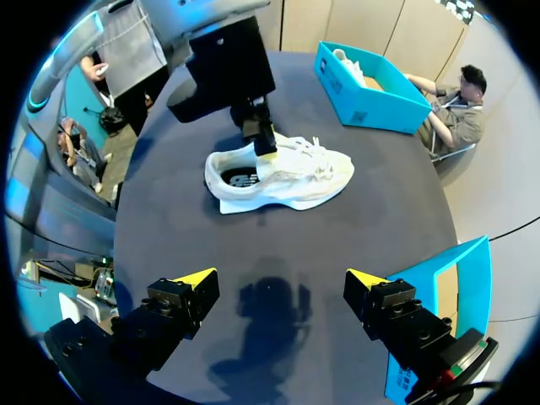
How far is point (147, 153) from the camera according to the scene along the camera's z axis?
388 mm

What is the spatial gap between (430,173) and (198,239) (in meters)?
0.681

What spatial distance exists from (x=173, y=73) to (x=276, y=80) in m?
0.548

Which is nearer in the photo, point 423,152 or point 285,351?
point 285,351

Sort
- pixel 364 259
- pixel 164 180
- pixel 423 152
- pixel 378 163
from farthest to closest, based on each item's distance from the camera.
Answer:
pixel 423 152
pixel 378 163
pixel 164 180
pixel 364 259

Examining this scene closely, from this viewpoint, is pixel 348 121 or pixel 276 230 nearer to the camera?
pixel 276 230

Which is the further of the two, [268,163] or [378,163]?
[378,163]

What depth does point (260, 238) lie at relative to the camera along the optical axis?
1.089 feet

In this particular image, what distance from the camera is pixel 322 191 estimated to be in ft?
1.058

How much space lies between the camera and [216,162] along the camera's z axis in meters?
0.263

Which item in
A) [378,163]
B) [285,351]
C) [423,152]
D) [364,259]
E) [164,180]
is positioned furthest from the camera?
[423,152]

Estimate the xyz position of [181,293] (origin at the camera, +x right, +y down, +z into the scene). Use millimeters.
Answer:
(-49, 42, 69)

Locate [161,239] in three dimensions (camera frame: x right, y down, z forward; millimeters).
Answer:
(-259, 69, 316)

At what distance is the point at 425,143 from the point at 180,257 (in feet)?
4.637

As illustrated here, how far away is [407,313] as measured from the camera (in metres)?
0.057

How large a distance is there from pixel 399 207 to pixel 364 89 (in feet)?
0.984

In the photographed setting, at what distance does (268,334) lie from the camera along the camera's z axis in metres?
0.269

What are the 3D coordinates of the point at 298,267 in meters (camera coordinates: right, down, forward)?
(0.030, 0.112, 0.316)

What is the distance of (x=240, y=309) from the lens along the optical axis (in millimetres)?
284

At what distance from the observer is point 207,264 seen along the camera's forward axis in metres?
0.308

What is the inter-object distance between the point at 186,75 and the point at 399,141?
88.5 cm

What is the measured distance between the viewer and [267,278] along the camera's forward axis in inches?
12.10

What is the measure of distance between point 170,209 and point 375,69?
92.7 cm
